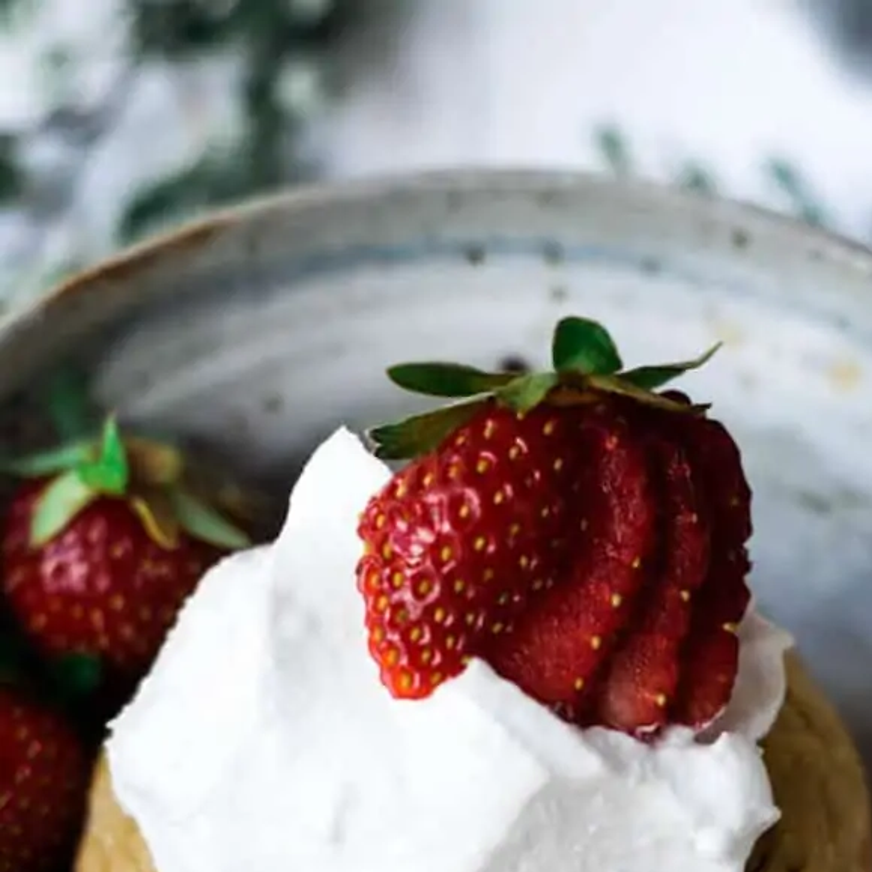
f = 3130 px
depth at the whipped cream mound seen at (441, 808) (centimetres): 29.0
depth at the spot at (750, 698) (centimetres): 30.3
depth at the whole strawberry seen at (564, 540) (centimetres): 28.6
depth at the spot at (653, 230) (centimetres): 34.2
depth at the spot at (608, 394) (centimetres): 28.7
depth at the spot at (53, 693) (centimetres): 33.9
